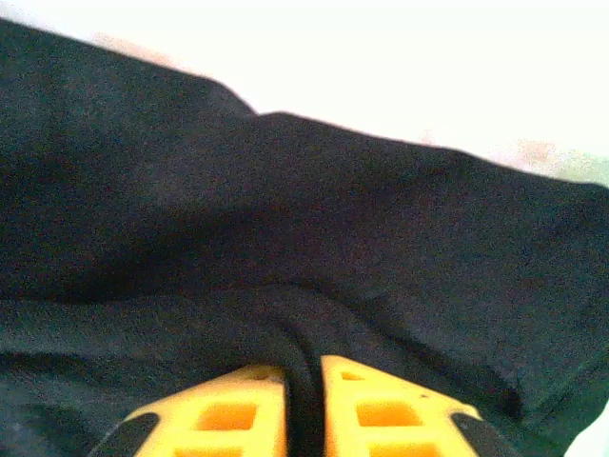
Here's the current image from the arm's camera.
> Can you tell how far pixel (209,22) is from the camera? A rough figure will do.
10 cm
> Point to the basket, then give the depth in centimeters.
I don't see any basket in this image.
> Estimate how far from the lens pixel (567,430) is. A rough figure will do.
16 cm
